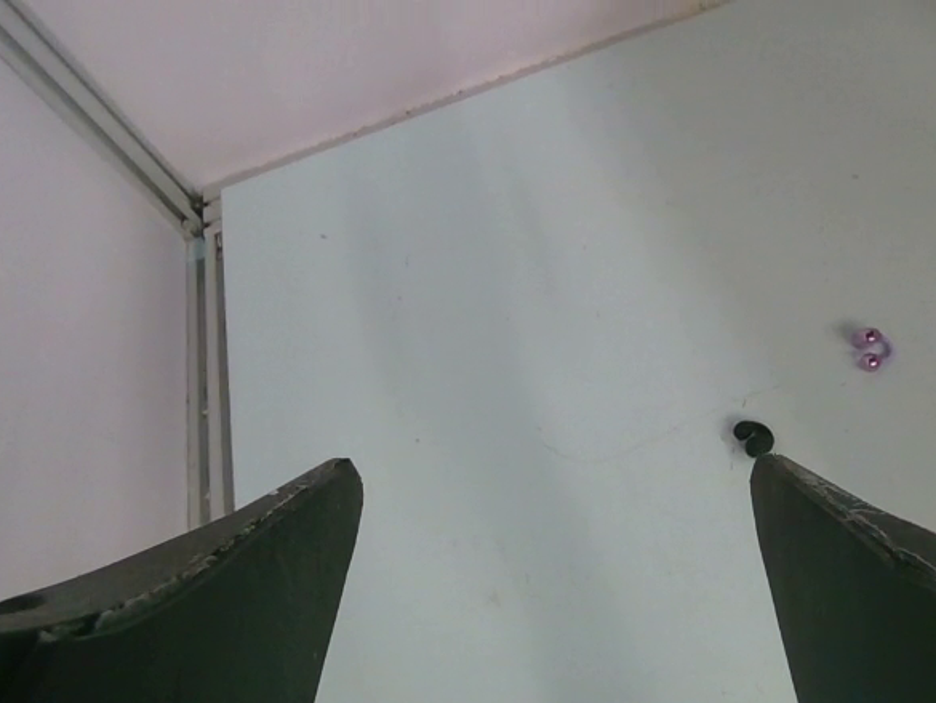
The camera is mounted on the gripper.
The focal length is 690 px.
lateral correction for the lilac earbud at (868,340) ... 0.208 m right.
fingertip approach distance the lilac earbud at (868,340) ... 0.237 m.
